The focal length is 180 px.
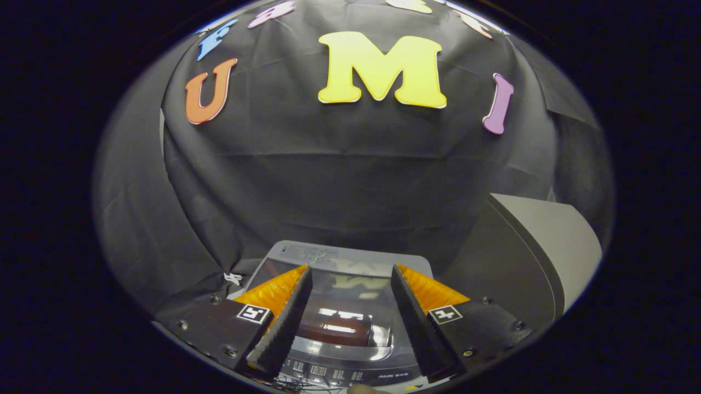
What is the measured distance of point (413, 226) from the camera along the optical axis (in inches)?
18.67

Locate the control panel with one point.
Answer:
(340,375)

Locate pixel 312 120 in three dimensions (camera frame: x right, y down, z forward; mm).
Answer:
(-93, -199, 343)

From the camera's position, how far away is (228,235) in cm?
52.2

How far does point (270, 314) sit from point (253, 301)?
0.023 meters

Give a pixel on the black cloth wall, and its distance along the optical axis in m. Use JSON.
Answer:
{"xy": [306, 180], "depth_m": 0.425}

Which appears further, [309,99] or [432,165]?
[432,165]

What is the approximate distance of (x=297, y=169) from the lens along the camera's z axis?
0.412 metres

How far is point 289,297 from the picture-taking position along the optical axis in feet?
0.296

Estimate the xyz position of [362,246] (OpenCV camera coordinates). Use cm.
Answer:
(2.1, 15.9, 50.5)

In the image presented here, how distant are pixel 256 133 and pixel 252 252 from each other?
18.10 inches

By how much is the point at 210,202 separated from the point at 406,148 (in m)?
0.658

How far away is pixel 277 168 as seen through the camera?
41.1cm

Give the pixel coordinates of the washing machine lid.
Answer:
[343,285]

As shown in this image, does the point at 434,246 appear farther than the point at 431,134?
Yes

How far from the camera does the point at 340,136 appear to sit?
1.188 feet

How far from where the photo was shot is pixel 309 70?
0.271 meters

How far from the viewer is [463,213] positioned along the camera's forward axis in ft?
1.483

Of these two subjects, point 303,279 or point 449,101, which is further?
point 449,101

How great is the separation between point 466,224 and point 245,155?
68.4cm
